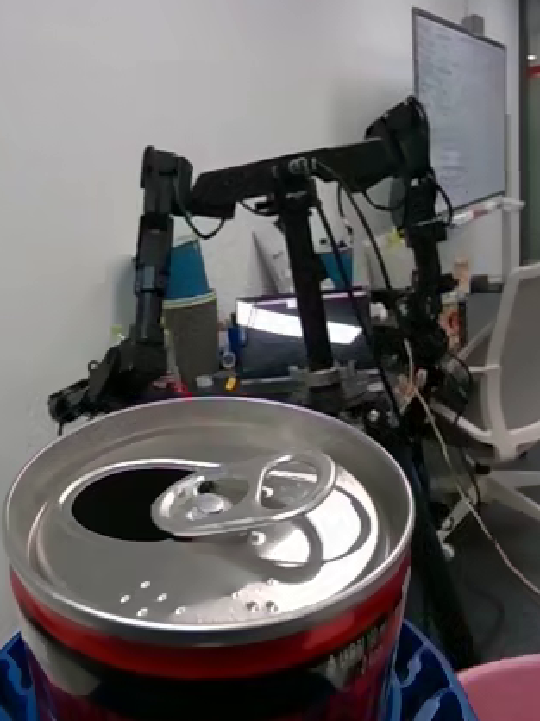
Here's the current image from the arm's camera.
Query: I'd like to know the distance between pixel (197, 316) and pixel (514, 606). Give it in feet. Number only.
Result: 4.0
Query: depth of pixel (18, 216)
Give it in feet. Number only.
Result: 5.0
Query: Estimate the real-world distance between pixel (92, 88) and pixel (18, 216). Give it in feet. Number only.
Result: 1.4
Query: What's the camera's distance to pixel (92, 88) in feet? Number only.
Result: 5.7
Query: how far away is pixel (197, 316) from the camera in this shot
Give it in feet. Number only.
Result: 6.2
Query: How far away does pixel (459, 342) sit from the point where this was shot in feet? Number only.
Result: 6.6
Query: How far away does pixel (514, 606) sit from the point where this was shot in feet? Number only.
Result: 6.4
